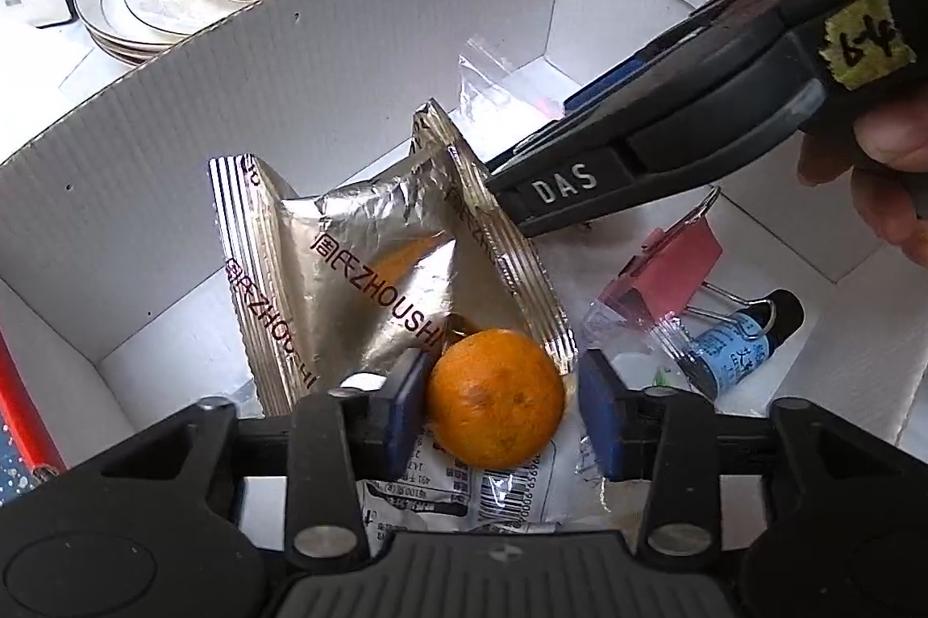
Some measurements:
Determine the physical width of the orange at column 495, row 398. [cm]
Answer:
3.5 cm
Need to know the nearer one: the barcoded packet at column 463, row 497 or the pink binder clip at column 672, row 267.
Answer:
the barcoded packet
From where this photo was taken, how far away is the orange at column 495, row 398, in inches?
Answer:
5.5 in
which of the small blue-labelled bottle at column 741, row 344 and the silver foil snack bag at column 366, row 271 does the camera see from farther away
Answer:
the small blue-labelled bottle
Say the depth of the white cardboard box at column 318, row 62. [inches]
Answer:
8.2 in
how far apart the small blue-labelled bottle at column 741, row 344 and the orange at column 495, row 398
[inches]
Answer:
4.7 in
